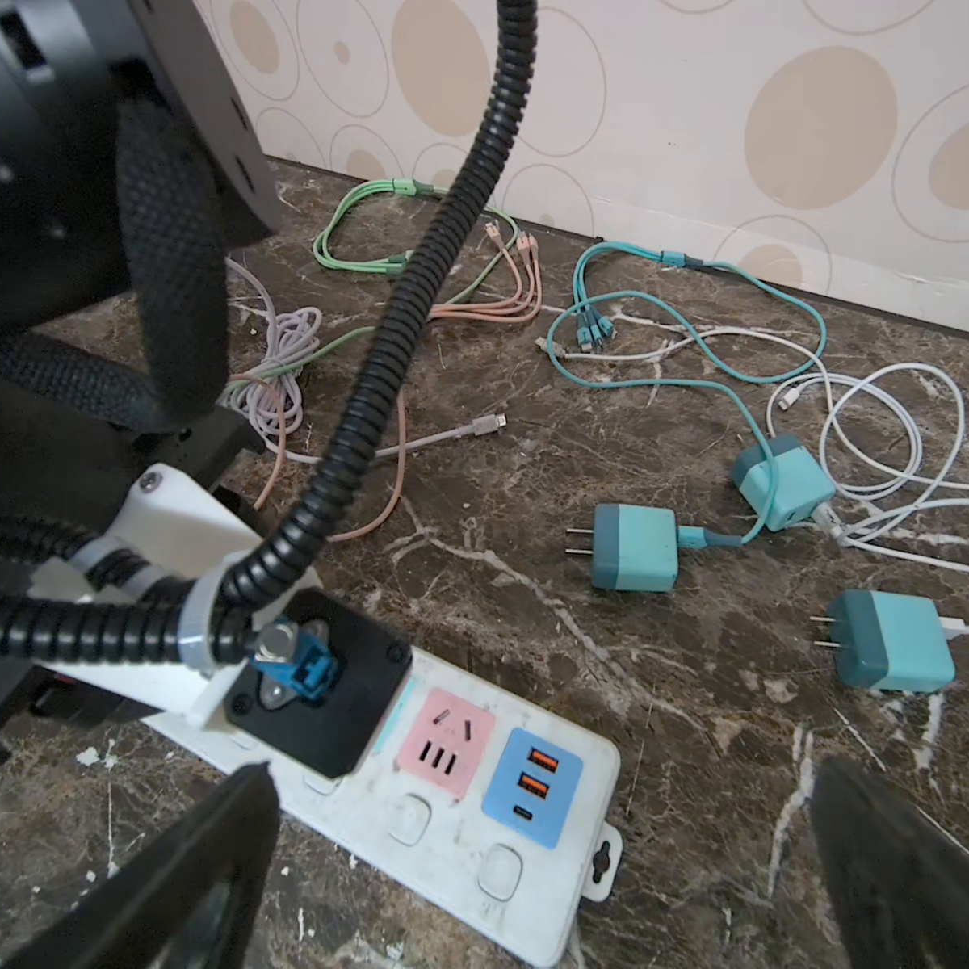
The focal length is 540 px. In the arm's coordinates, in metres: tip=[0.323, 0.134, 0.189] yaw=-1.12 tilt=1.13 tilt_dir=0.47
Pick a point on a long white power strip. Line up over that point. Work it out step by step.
Long white power strip: pixel (472, 802)
Where the gripper would land: (550, 867)
Offset right in the image ~ -0.032 m
Offset up in the image ~ 0.021 m
Image right, in the arm's axes = (cos(yaw), sin(yaw)) = (cos(-1.12), sin(-1.12)) = (0.436, -0.900)
Image up, in the arm's axes = (-sin(yaw), cos(yaw)) = (0.900, 0.436)
Move = offset right * image right + offset up * image up = -0.032 * (0.436, -0.900) + 0.021 * (0.900, 0.436) = (0.005, 0.038) m
Goal = tip + move = (0.323, 0.134) + (0.005, 0.038) = (0.328, 0.172) m
Distance to move = sqrt(0.005**2 + 0.038**2) = 0.038 m
Already lined up (within 0.02 m)? 0.038 >= 0.02, so no
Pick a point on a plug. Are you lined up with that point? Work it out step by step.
Plug: pixel (892, 634)
Where the gripper would land: (550, 867)
Offset right in the image ~ 0.168 m
Offset up in the image ~ 0.088 m
Image right, in the arm's axes = (cos(yaw), sin(yaw)) = (cos(-1.12), sin(-1.12)) = (0.436, -0.900)
Image up, in the arm's axes = (-sin(yaw), cos(yaw)) = (0.900, 0.436)
Move = offset right * image right + offset up * image up = 0.168 * (0.436, -0.900) + 0.088 * (0.900, 0.436) = (0.152, -0.113) m
Goal = tip + move = (0.323, 0.134) + (0.152, -0.113) = (0.475, 0.021) m
Distance to move = sqrt(0.152**2 + (-0.113)**2) = 0.189 m
Lined up (within 0.02 m)? 0.189 >= 0.02, so no
